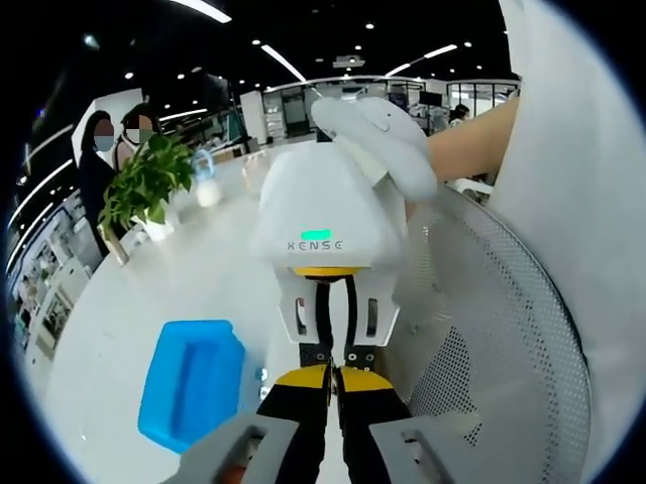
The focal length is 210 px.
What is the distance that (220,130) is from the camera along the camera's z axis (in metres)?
3.772

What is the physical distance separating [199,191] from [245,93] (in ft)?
16.016

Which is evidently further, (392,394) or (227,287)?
(227,287)

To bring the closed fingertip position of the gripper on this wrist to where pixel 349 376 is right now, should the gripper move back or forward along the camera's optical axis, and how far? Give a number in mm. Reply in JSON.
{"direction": "back", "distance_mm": 21}

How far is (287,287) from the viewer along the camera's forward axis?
0.139 metres

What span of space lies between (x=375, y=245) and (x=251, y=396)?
236 millimetres

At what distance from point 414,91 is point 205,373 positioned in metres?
5.273

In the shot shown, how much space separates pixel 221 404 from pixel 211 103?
2.080 meters

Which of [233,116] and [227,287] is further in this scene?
[233,116]

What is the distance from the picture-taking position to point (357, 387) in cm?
8.1

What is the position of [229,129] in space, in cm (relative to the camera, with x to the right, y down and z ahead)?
(-87.5, -110.4, 135.3)

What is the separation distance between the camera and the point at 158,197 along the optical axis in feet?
1.426

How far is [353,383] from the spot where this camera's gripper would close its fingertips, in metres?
0.031

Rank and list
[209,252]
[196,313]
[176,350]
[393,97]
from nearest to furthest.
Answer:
[176,350] → [196,313] → [209,252] → [393,97]

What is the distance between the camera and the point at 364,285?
0.444ft

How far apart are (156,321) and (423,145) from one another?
46.1cm

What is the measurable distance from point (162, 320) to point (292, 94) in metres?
5.423

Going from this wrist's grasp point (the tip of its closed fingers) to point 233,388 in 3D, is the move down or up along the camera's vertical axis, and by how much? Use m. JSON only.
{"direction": "down", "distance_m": 0.087}

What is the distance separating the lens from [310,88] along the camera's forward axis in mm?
3775

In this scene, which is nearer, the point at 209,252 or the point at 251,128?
the point at 209,252

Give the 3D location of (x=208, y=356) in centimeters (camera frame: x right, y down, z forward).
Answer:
(-17.6, 13.1, 23.7)

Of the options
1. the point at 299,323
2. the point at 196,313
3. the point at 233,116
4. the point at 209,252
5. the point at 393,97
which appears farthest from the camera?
the point at 393,97

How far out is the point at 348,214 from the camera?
0.067 m

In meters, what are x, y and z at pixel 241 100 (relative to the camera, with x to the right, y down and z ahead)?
(-2.163, -3.763, 3.507)

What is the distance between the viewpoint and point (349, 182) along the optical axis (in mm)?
67

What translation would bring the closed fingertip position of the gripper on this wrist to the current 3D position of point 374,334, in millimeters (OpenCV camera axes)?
(24, -9, 24)

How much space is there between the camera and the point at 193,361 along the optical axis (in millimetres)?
229
